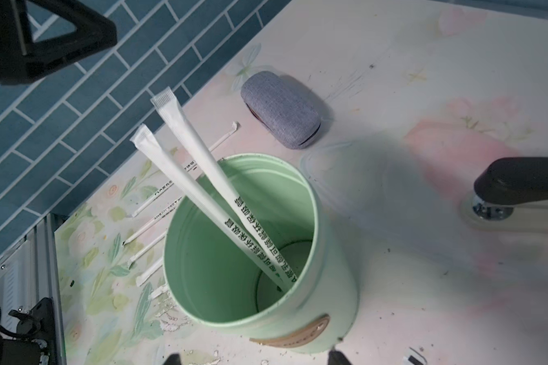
Taking the top-left corner as the origin, which would have the minimum y pixel coordinate, the mint-green storage cup or the grey pouch? the grey pouch
If rows were numbered upward starting from the bottom edge, which of the mint-green storage cup or the grey pouch would be in a higher-numbered row? the grey pouch
